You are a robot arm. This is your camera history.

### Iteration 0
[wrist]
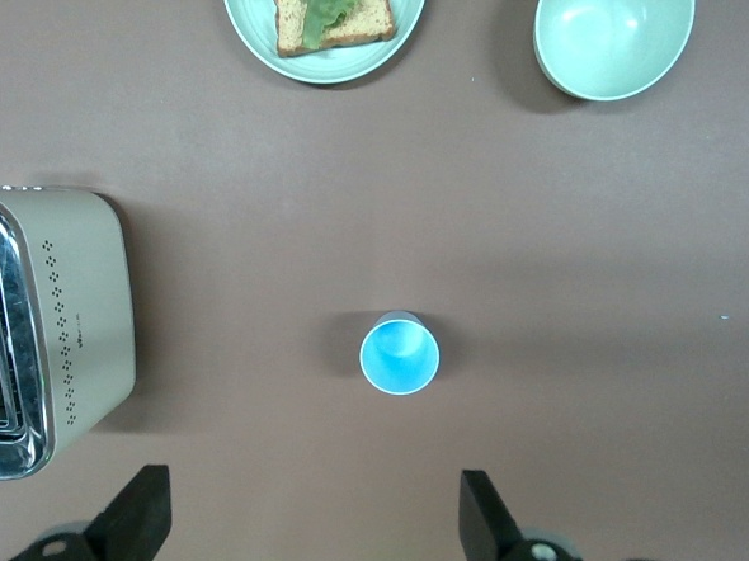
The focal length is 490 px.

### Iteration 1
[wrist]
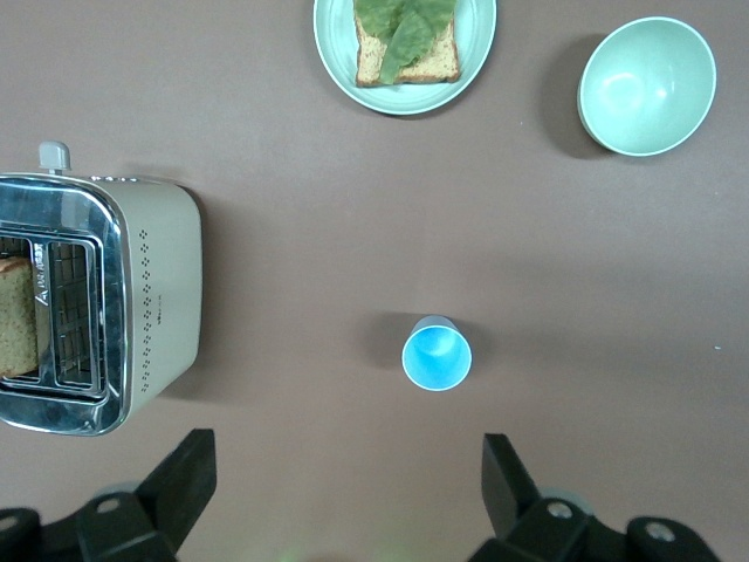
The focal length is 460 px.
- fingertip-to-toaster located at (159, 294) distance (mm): 374
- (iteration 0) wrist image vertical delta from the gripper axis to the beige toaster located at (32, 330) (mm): up: 25
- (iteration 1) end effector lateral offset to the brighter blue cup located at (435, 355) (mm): right: 82
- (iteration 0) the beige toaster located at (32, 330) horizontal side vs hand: left
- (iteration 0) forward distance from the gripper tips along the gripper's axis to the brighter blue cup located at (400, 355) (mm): 392
